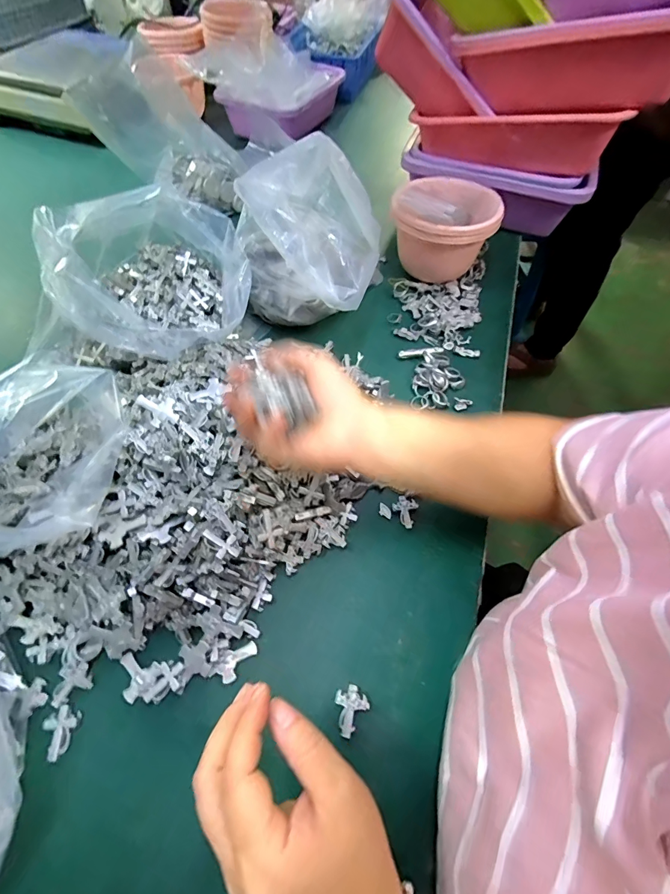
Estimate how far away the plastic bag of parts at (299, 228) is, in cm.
48.3
